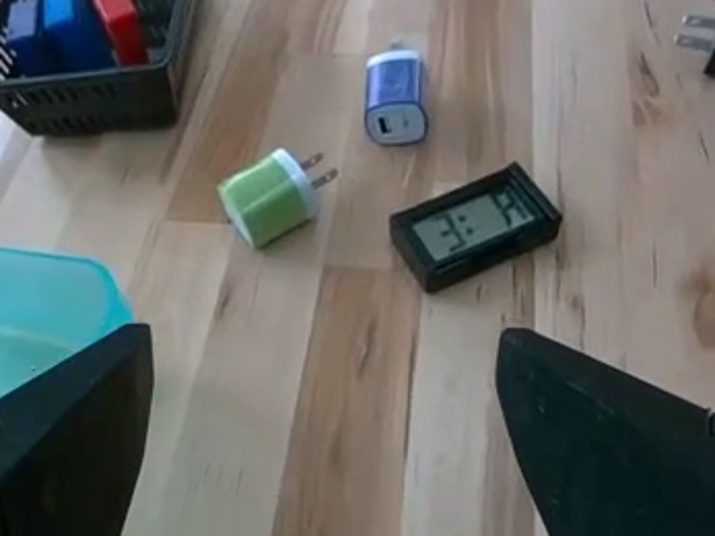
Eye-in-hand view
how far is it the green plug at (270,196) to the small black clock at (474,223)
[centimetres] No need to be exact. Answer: 9 centimetres.
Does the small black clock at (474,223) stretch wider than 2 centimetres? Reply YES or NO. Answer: YES.
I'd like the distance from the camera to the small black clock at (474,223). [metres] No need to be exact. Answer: 0.28 metres.
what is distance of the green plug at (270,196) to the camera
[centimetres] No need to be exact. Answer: 29 centimetres.
